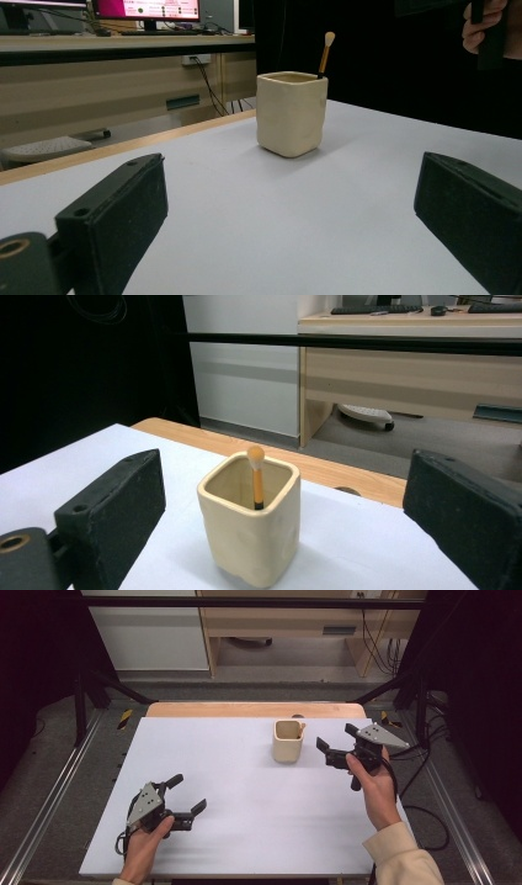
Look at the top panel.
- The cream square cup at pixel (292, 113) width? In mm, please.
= 96
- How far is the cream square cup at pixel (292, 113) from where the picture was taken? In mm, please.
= 347
